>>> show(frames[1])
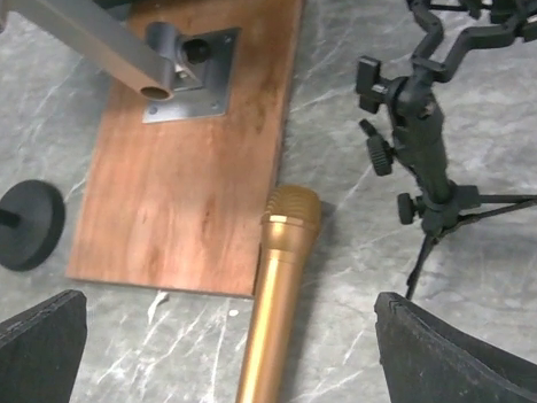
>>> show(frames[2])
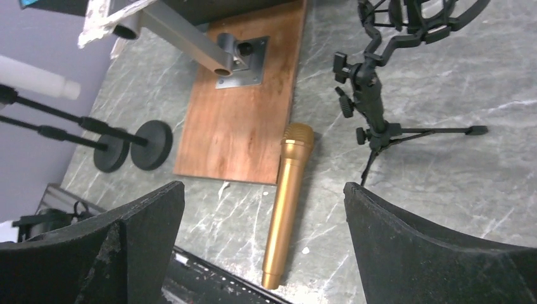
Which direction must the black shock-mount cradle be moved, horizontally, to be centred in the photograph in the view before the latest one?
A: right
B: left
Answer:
B
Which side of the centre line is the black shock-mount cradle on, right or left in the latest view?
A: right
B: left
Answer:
A
